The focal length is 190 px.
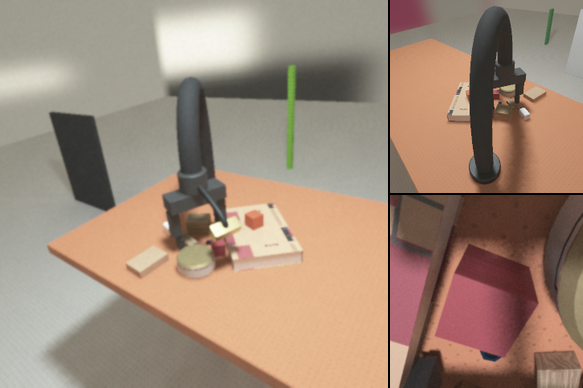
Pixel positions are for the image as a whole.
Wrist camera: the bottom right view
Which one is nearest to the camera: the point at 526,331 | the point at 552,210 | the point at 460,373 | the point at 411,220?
the point at 411,220

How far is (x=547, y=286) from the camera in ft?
0.32

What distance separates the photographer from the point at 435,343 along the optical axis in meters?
0.13

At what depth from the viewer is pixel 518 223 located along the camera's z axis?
0.08 meters

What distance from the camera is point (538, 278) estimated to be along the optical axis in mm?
97

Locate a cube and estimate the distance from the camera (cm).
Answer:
(487, 302), 6.9 cm

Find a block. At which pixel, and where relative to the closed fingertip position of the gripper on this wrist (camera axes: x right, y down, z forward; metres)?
[557, 370], offset (0.024, -0.008, -0.016)

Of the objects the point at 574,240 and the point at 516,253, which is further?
the point at 516,253

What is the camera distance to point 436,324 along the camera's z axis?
0.12 meters

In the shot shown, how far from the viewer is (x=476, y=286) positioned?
0.07 m

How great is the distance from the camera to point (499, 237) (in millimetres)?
88

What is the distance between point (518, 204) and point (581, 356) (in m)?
0.10

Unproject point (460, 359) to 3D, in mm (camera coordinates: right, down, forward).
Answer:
(-18, 46, 133)

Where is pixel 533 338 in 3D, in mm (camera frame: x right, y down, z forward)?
(29, 29, 118)

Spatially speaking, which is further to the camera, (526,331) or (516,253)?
(526,331)

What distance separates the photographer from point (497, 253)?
0.300 feet

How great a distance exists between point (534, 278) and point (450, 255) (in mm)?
43

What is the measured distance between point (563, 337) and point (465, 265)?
79 millimetres

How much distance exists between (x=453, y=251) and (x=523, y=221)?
3.5 centimetres
